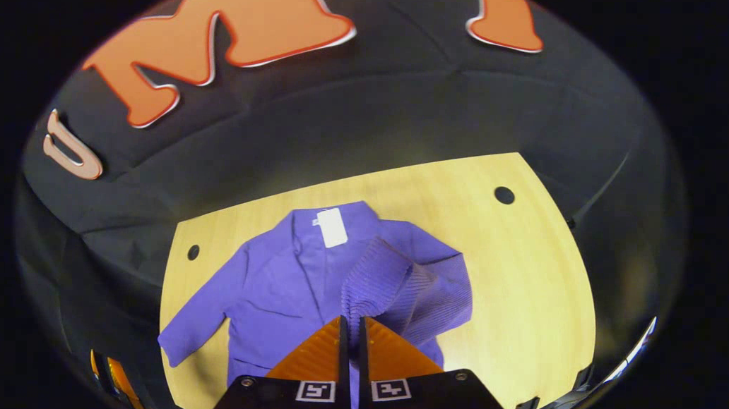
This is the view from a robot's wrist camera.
1. How far away from the viewer does the purple jacket at x=280, y=285 sit? Report lengths in meters.
approx. 0.404m
2. How far away from the viewer does the wooden table at x=527, y=278 sit? Report lengths in meters.
approx. 0.350m
3. How far away from the viewer does point x=274, y=147 sit? Report lengths in meters.
approx. 0.390m
4. How far away from the viewer does point x=350, y=97 sit? Report lengths in meters.
approx. 0.313m
5. How far away from the viewer does point x=346, y=309 sit? Report lengths in meters.
approx. 0.139m
6. How far away from the viewer does point x=342, y=202 sit? Report lengths in meters.
approx. 0.535m
7. What's the camera depth reading for point x=202, y=99? Report lengths in meters.
approx. 0.227m
